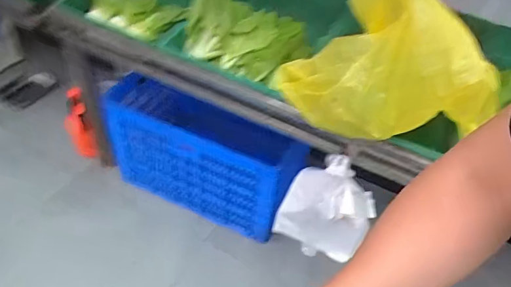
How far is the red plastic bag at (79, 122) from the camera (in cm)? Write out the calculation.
Endpoints: (69, 88), (89, 157)
Actual size ≈ 27.6 cm
Size in pixels = √((89 − 69)² + (157 − 88)²) = 72 px
Focal length ≈ 390 px
Distance = focal length × actual size ÷ size in pixels = 390 × 27.6 ÷ 72 = 149.5 cm
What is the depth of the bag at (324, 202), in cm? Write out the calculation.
Endpoints: (350, 160), (301, 250)
Actual size ≈ 23.6 cm
Size in pixels = √((350 − 301)² + (250 − 160)²) = 102 px
Distance = focal length × actual size ÷ size in pixels = 390 × 23.6 ÷ 102 = 90.2 cm
